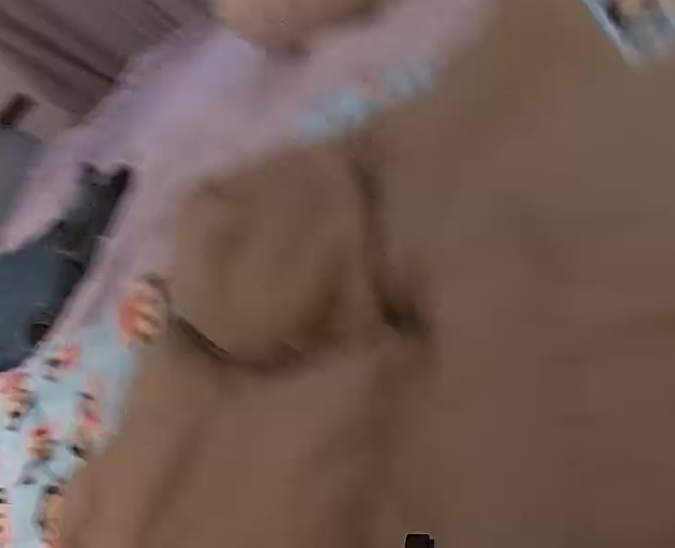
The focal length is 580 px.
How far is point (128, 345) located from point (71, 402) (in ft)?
0.335

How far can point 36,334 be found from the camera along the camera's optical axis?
2.583 ft

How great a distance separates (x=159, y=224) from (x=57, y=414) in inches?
8.18

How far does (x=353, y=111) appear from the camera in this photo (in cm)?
36.6

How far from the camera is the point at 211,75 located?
31.87 inches

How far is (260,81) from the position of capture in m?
0.587

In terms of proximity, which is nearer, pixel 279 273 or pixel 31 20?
pixel 279 273

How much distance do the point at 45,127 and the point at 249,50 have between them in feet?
4.990

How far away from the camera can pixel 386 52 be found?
1.300 ft

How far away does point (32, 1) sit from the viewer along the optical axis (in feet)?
5.200

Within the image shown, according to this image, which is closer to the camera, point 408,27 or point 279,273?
point 279,273

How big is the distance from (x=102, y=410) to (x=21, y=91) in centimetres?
192.0

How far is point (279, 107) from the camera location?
487 mm

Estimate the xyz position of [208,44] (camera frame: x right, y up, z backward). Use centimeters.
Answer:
(-25.7, 44.6, -102.7)

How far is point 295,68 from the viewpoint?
525 millimetres

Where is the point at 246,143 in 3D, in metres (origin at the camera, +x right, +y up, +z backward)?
(-0.081, 0.117, -0.496)
